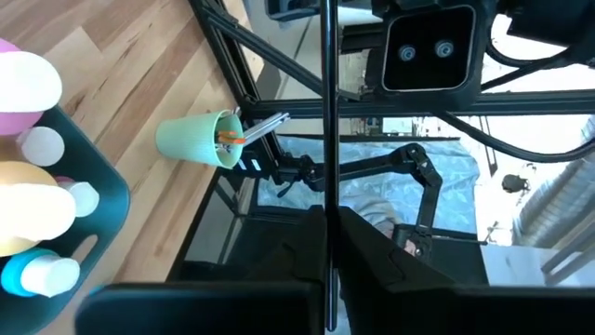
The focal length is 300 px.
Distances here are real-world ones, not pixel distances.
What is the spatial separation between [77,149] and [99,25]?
18.2 centimetres

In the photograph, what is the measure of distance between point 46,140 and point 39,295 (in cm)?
12.8

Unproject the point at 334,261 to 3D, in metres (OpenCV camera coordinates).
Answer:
(0.010, 0.028, 0.091)

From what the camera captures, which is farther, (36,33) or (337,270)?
(36,33)

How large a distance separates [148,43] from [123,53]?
49mm

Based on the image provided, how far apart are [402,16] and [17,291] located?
31.1 cm

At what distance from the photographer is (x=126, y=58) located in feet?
1.26

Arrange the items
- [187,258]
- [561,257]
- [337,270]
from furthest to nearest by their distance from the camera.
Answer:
[561,257] → [187,258] → [337,270]

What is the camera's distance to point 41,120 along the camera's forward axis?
0.23m

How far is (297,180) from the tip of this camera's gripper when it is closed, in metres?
0.75

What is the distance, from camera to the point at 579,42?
172mm

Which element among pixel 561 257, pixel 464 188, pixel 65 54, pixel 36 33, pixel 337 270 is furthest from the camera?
pixel 561 257

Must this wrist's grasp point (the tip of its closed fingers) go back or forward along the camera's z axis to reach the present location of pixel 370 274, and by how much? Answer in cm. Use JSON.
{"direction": "back", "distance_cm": 4.8}

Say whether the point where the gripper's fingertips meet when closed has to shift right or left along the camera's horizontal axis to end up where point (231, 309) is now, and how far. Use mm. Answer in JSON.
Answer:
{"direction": "left", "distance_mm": 18}

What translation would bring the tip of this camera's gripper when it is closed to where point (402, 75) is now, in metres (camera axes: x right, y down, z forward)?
(0.046, -0.071, 0.055)

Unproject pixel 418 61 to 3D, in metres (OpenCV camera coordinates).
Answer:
(0.064, -0.058, 0.161)

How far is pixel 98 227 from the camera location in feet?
0.95

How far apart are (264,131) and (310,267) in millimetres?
595

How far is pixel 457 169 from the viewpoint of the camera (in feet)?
6.77

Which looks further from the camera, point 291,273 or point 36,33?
point 36,33

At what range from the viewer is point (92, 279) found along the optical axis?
1.152ft

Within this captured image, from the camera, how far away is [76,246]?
0.906 ft

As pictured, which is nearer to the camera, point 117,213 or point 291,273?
point 291,273

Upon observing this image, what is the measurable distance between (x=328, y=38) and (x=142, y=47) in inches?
16.18

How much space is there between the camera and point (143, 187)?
420 mm

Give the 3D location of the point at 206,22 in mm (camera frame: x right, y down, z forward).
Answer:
(-162, -257, 523)

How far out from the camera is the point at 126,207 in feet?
0.97
